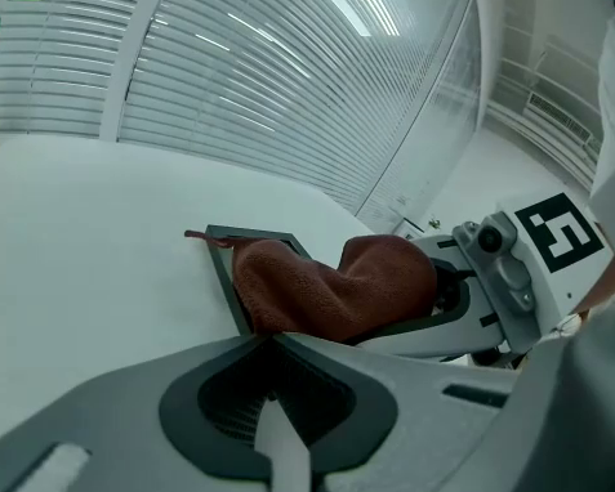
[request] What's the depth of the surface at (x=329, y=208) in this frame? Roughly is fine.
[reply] 23 in
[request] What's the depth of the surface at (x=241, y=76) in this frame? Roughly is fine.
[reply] 12 in
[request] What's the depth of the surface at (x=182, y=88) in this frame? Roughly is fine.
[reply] 10 in
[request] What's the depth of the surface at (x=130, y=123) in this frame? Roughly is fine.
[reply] 9 in
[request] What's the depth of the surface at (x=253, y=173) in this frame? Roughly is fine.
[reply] 18 in
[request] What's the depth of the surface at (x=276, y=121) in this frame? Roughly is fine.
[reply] 17 in
